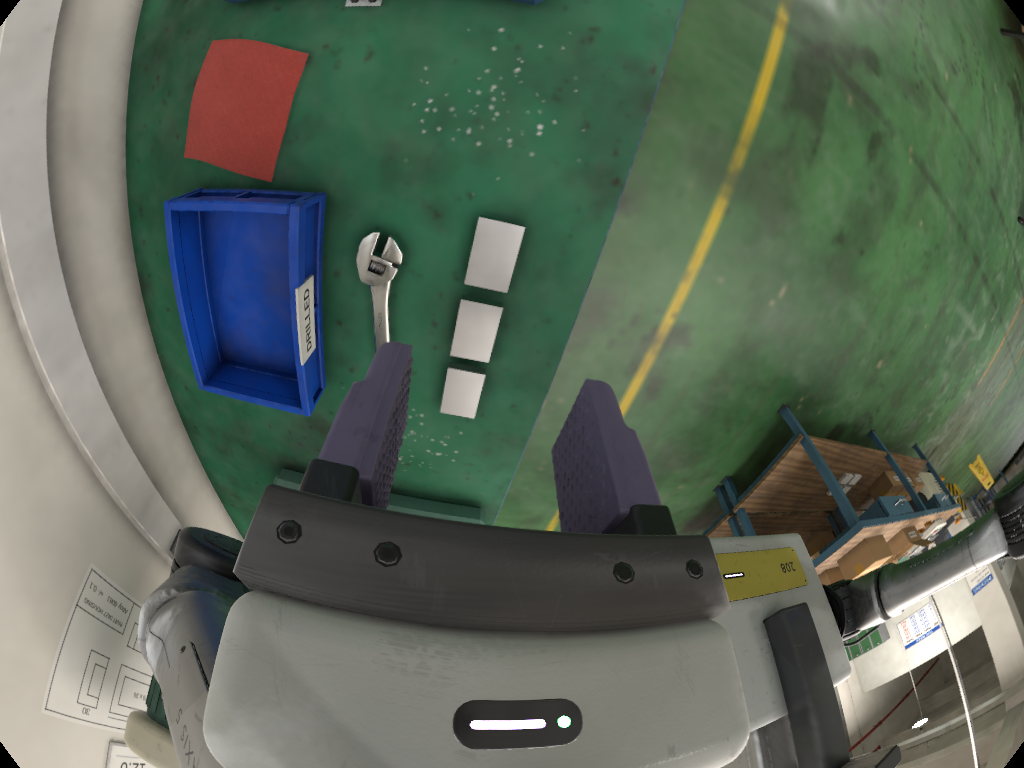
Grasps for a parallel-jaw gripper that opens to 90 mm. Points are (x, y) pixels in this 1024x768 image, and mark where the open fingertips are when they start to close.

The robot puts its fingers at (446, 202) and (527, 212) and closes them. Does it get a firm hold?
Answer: No

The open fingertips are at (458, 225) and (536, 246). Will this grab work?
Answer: Yes

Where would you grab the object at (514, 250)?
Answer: [[463, 246], [525, 259]]

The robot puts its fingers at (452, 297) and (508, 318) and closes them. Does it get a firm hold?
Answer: Yes

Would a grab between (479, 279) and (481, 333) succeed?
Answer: No

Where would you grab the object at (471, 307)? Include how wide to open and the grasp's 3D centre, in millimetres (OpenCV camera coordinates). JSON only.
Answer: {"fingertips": [[447, 321], [503, 333]], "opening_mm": 71, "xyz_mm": [-44, -70, 461]}

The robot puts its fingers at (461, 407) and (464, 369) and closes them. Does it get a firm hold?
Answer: No

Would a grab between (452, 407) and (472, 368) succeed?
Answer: No

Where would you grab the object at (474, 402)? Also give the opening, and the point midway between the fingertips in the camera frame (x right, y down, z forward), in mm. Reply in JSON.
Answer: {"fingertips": [[438, 384], [487, 393]], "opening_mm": 70, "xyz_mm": [-68, 7, 520]}

